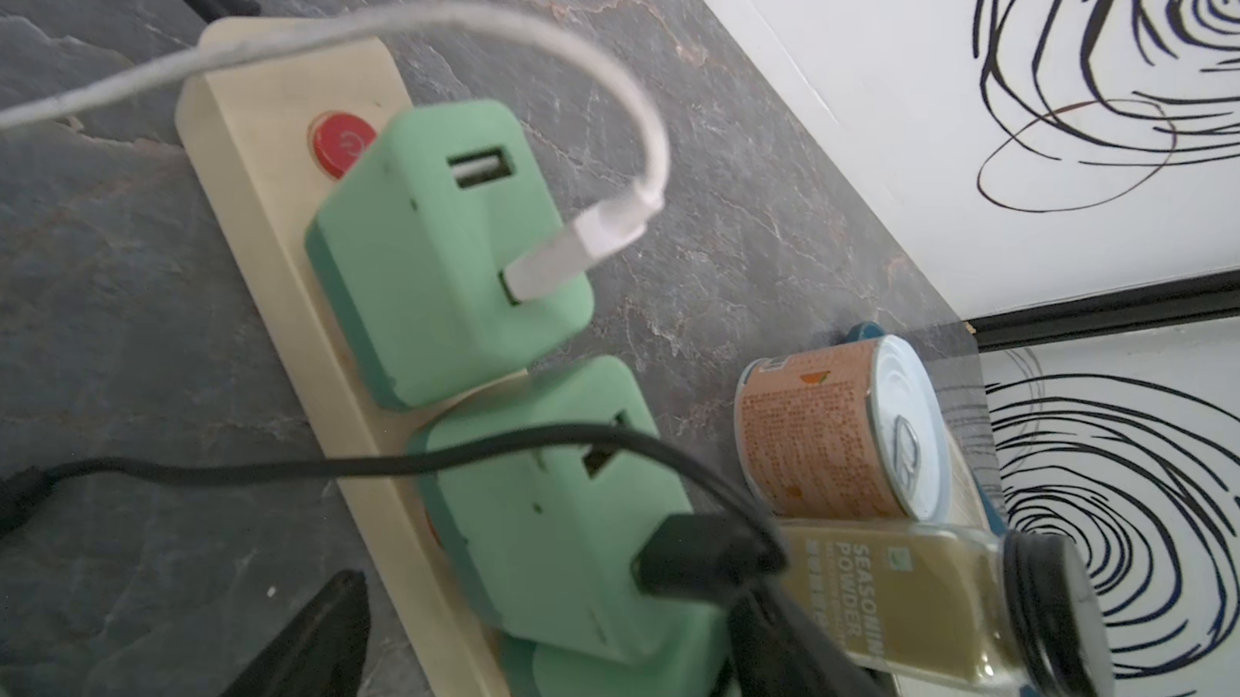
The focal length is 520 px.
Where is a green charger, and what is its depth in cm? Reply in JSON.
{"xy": [439, 206], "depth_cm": 8.1}
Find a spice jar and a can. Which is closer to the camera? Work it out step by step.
Spice jar: at (946, 605), depth: about 16.1 cm
Can: at (838, 420), depth: about 20.9 cm
Depths: 16.1 < 20.9
Closer to the camera: spice jar
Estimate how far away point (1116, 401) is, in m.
0.514
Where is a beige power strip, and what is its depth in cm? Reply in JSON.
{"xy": [248, 109], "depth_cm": 10.9}
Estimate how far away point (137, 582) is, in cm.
10.2
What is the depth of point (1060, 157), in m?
0.421
